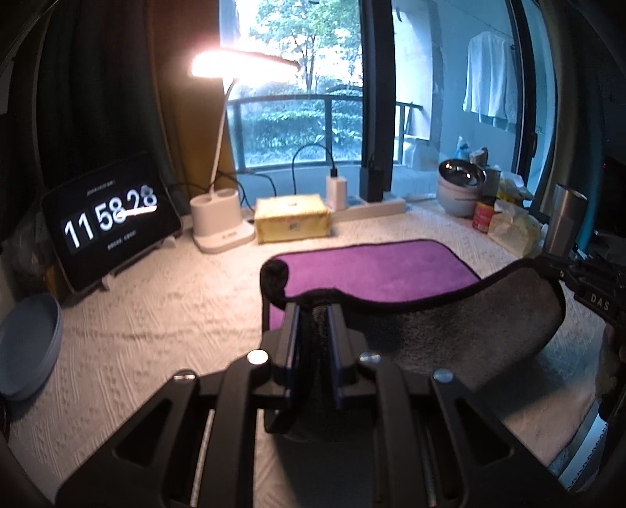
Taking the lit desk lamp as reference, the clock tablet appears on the left side in the photo.
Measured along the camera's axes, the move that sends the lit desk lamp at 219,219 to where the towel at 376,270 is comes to 9 inches right, 3 inches down and 3 inches back.
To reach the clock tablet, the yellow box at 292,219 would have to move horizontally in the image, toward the left.
